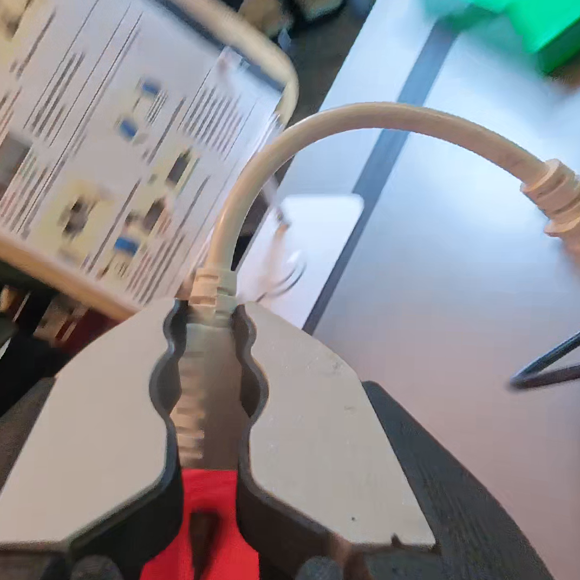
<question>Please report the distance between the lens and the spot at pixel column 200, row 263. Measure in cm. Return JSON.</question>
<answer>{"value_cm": 45.4}</answer>
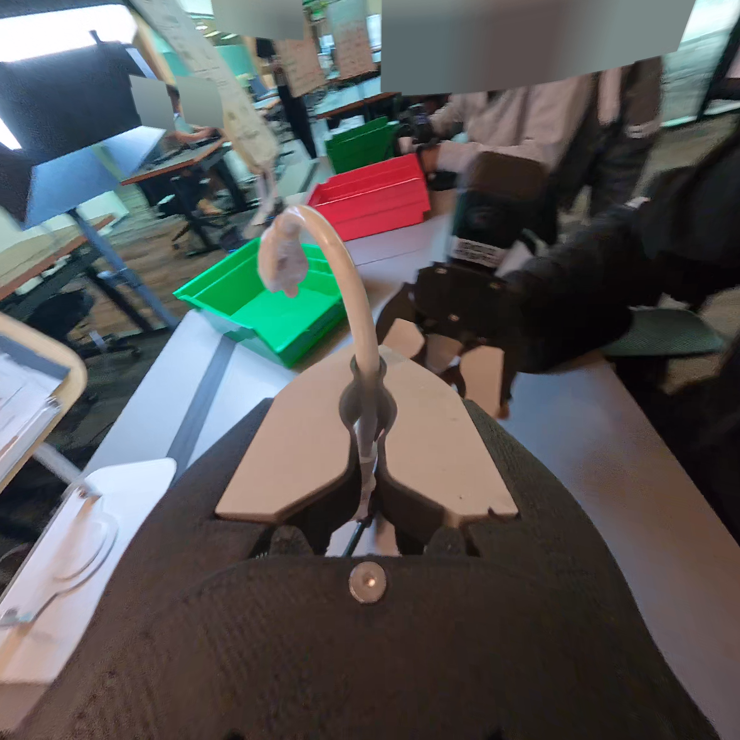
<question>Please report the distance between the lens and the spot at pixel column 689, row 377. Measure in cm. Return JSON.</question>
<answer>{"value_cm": 109.3}</answer>
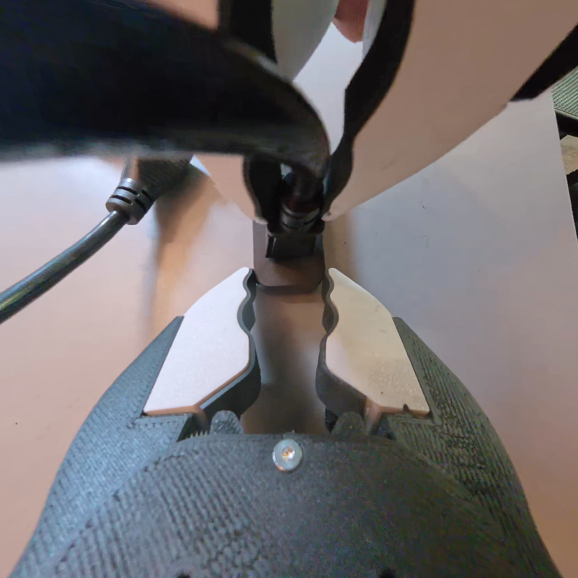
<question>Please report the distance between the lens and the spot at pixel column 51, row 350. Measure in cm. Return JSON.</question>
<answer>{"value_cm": 13.4}</answer>
